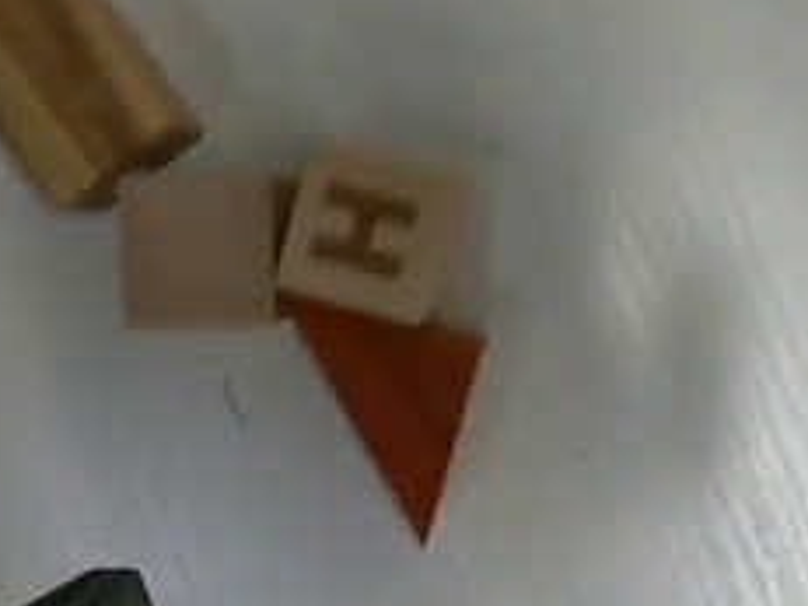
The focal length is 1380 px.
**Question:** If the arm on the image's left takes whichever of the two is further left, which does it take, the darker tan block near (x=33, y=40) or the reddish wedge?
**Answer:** The darker tan block

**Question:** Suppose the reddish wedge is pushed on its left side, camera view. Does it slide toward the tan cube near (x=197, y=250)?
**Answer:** No

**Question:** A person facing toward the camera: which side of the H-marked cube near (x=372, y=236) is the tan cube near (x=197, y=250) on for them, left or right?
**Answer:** Right

